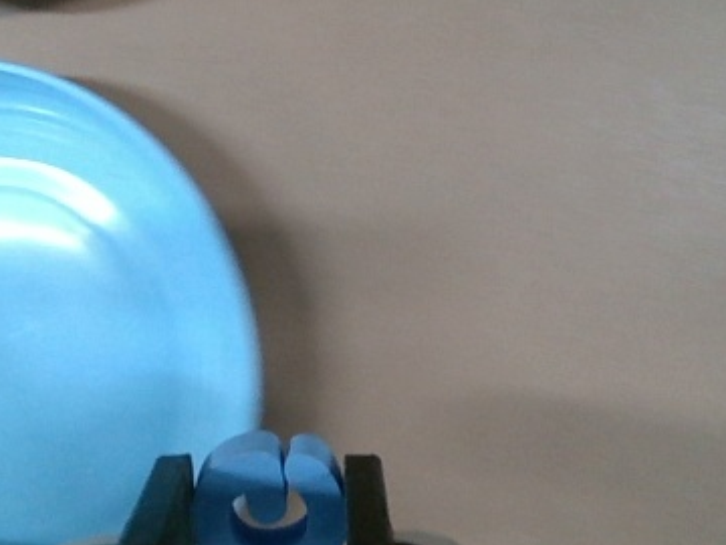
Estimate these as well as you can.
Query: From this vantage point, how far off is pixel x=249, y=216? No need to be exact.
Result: 0.26m
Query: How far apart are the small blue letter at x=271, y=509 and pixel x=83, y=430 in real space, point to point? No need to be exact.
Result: 0.14m
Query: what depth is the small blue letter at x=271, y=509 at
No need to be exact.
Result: 0.15m
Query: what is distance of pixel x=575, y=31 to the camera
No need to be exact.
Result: 0.24m
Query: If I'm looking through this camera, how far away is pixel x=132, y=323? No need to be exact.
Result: 0.26m
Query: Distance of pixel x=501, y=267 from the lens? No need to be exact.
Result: 0.25m
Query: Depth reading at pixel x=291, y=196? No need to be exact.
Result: 0.25m
